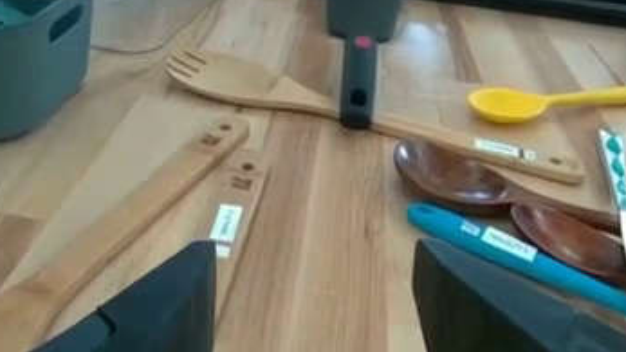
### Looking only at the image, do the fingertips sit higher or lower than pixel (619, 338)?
In the image, the fingertips appear higher than pixel (619, 338).

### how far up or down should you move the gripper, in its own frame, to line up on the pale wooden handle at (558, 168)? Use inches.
The gripper should go 3.1 inches down.

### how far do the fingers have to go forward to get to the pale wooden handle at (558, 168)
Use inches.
That'd be 10.6 inches.

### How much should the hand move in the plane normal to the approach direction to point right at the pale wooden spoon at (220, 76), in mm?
Go 47 millimeters to the left and 36 millimeters down.

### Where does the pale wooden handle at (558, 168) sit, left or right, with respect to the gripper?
Right, I think.

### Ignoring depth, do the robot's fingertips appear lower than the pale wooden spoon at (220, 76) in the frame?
Yes.

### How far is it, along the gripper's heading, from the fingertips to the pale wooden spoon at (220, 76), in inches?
14.0 inches forward.

